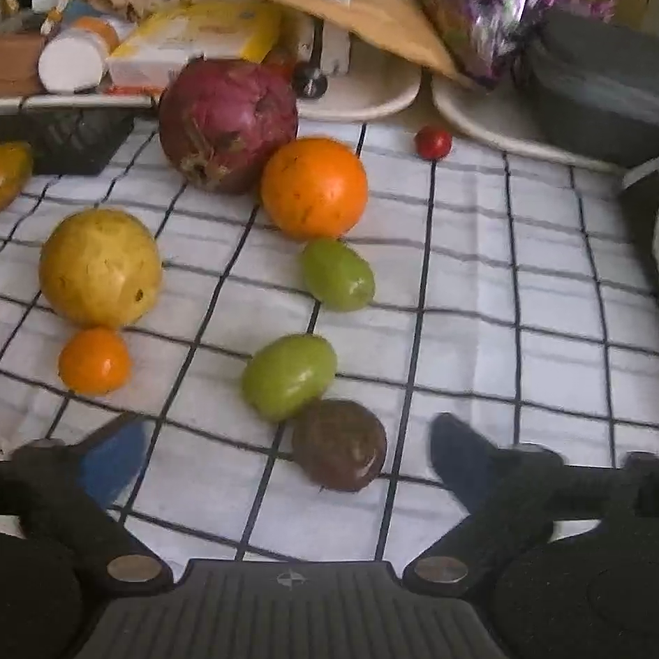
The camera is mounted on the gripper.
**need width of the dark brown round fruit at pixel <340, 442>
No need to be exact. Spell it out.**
Thirty-four millimetres.

